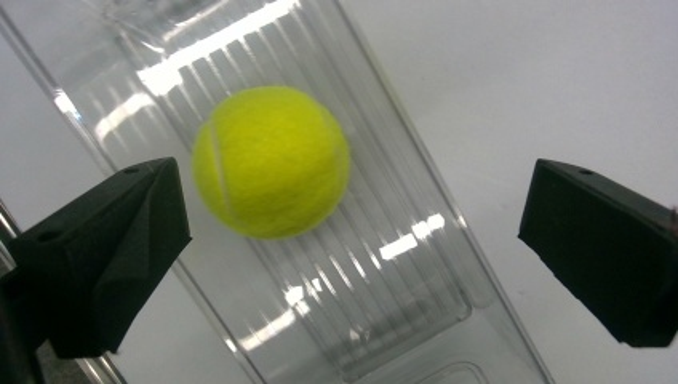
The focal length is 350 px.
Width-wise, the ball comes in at 60 millimeters.
